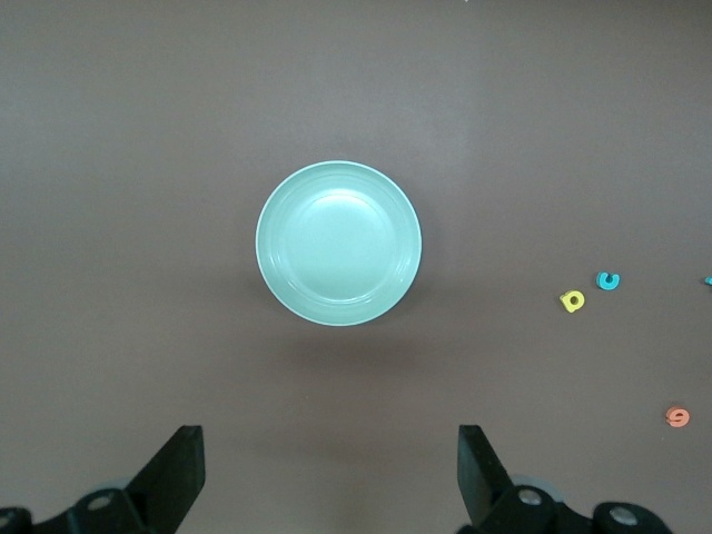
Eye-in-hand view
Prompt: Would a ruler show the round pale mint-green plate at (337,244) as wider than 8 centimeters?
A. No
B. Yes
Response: B.

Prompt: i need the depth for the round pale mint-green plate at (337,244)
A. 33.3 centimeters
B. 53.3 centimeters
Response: B.

